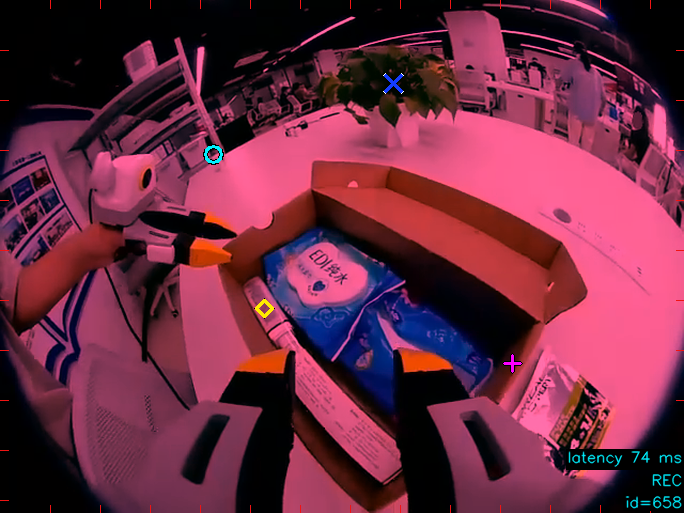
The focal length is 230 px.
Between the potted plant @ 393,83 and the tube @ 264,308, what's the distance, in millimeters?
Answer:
511 millimetres
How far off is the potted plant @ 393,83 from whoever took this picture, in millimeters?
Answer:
394 millimetres
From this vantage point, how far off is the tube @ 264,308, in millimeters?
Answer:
237 millimetres
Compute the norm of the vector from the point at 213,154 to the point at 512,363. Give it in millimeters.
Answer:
2356 millimetres
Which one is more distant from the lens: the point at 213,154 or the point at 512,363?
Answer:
The point at 213,154
